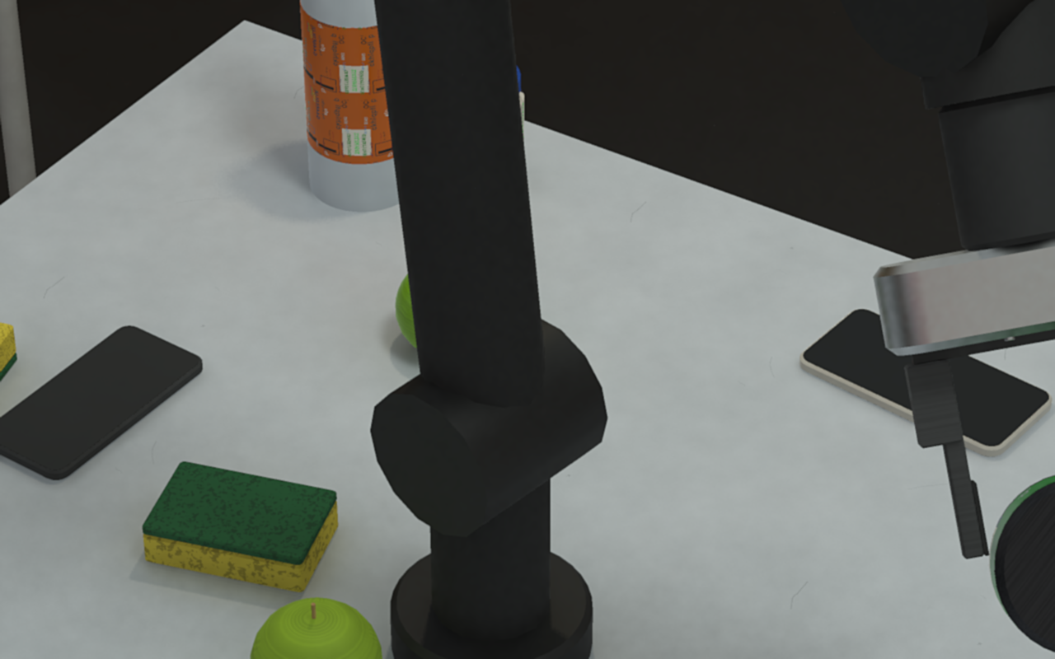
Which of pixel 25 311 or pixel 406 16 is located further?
pixel 25 311

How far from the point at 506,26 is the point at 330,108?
0.566 metres

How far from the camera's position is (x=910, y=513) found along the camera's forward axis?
2.060 m

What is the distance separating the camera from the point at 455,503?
1836 millimetres

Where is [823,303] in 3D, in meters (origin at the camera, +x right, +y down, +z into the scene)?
(0.197, -0.017, 2.230)

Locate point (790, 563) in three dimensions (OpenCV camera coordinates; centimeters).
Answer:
(15.9, 14.1, 202.4)

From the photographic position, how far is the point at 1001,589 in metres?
1.558

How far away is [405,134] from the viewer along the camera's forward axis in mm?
1738

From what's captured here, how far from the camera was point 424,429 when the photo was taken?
1824mm

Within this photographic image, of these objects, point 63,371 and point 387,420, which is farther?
point 63,371

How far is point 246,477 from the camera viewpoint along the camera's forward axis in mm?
2045

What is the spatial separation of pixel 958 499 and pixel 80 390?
29.87 inches

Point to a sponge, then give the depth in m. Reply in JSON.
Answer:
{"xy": [241, 526], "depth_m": 2.009}

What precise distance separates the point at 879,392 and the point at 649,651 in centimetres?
27.8

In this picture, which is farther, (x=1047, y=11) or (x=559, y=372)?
(x=559, y=372)

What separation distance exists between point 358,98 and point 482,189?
0.525 metres

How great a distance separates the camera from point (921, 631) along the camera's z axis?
1976mm

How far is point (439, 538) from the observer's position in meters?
1.891
